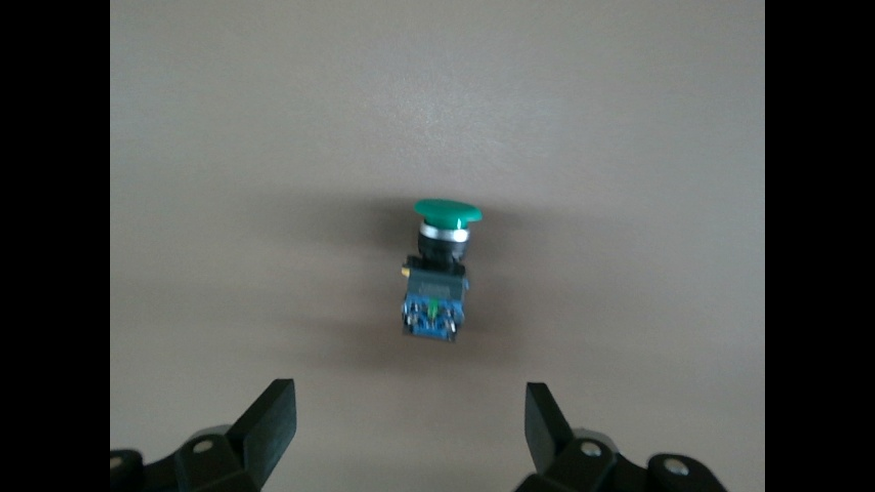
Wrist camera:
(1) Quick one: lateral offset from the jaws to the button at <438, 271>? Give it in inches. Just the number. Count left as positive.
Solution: -0.4
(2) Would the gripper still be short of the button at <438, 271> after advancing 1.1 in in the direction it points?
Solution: yep
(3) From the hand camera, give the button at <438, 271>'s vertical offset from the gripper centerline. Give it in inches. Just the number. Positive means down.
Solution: -1.5
